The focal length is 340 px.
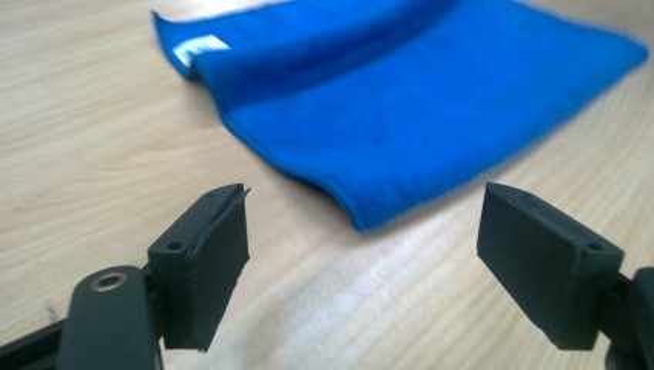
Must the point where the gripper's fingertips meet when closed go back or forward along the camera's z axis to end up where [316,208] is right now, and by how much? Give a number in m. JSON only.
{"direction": "forward", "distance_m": 0.050}

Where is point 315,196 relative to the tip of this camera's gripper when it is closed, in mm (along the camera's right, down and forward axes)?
(-16, 0, 55)

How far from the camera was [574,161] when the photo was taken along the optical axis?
0.190 meters

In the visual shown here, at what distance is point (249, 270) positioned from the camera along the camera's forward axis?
14.2 cm

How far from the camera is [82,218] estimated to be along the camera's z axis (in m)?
0.153

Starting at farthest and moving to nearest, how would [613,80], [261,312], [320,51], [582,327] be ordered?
1. [613,80]
2. [320,51]
3. [261,312]
4. [582,327]

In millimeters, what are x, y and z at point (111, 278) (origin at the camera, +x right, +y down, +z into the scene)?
(-42, 18, 65)

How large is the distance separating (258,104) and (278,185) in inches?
2.44

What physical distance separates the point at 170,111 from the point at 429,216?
6.28 inches

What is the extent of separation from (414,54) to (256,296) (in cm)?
20.3

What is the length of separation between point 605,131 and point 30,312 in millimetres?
310

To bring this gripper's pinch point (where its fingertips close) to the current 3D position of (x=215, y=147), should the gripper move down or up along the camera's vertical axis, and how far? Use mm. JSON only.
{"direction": "up", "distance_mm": 27}

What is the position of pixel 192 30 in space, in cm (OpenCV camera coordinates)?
(-10.0, -11.6, 24.9)

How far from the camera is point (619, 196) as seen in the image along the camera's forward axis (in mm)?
176

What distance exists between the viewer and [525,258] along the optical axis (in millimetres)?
78

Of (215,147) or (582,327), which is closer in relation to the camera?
(582,327)

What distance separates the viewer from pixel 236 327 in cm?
12.8

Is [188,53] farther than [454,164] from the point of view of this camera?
Yes

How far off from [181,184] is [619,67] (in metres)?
0.317

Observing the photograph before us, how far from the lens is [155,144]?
0.183 m

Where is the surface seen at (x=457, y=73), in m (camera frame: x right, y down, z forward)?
(0.093, -0.078, 0.234)

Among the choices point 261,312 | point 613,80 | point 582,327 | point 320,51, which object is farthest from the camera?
point 613,80

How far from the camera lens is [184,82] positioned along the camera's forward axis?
8.53 inches

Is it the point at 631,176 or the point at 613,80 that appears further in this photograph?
the point at 613,80

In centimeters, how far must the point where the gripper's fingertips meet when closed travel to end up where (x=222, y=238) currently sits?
4.8

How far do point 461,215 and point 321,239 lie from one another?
7.0 centimetres

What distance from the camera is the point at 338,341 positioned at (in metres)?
0.127
